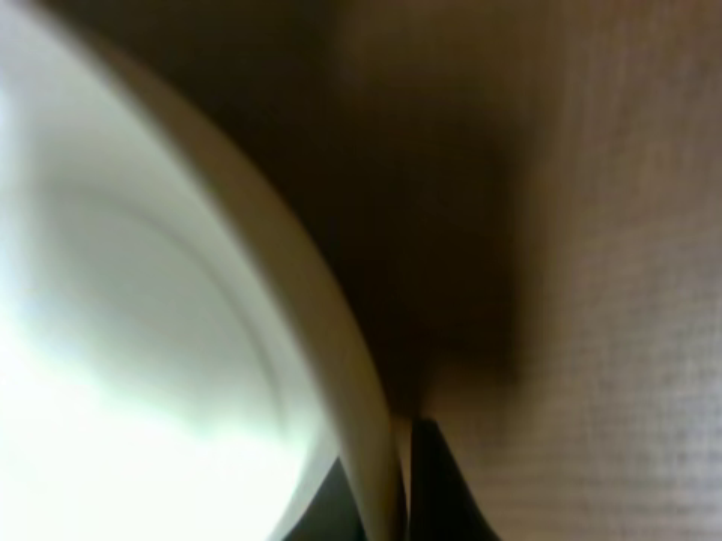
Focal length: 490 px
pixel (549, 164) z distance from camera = 0.088 metres
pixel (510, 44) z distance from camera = 0.086 metres
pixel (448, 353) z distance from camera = 0.103 metres
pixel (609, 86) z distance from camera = 0.081 metres
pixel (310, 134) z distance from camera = 0.105 metres
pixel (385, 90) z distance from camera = 0.097 metres
